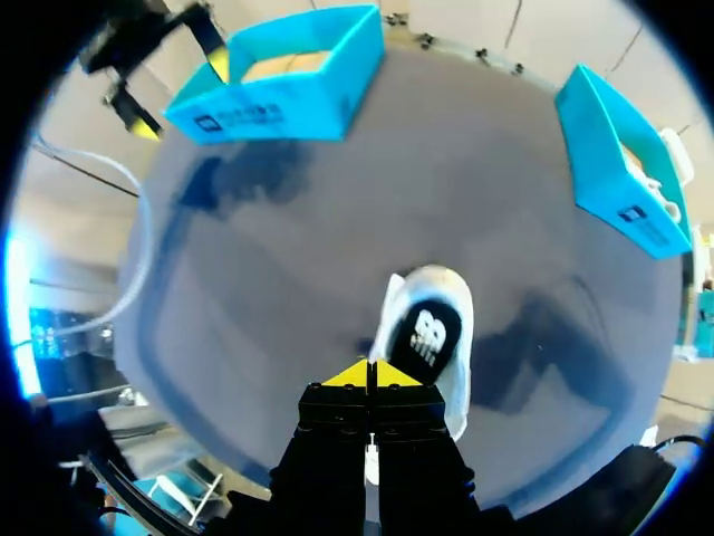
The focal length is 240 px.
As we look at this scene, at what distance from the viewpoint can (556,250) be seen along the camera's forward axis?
0.904 feet

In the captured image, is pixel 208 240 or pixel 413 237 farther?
pixel 208 240

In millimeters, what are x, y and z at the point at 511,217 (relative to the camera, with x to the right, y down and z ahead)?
(197, -82, 287)

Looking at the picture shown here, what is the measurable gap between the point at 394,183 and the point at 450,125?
0.149 meters

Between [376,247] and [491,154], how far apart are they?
0.775ft

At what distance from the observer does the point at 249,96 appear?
22.5 cm

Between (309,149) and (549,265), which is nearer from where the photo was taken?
(549,265)

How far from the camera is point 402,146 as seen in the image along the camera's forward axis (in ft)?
1.026

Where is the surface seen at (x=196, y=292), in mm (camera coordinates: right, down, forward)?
(-304, 30, 322)

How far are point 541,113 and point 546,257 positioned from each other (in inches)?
12.44

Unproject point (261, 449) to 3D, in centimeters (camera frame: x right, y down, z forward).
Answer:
(-18.8, 29.4, 28.1)

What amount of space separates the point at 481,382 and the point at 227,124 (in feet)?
1.888

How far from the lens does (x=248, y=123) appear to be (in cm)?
29.1

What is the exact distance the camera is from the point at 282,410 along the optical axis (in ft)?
0.940

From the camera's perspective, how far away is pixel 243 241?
0.321 meters

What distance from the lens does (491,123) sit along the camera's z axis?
0.305m

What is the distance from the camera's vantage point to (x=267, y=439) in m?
0.282

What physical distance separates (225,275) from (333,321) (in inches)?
7.51

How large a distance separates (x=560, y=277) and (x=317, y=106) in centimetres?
42.3

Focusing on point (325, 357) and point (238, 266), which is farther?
point (238, 266)

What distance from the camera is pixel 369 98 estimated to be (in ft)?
1.080
